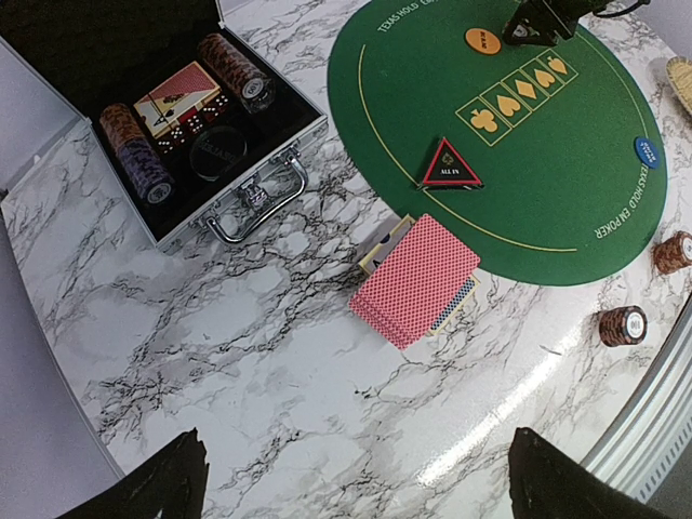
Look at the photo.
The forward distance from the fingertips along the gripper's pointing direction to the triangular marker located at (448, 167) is 12 inches.
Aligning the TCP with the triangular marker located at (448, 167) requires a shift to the right.
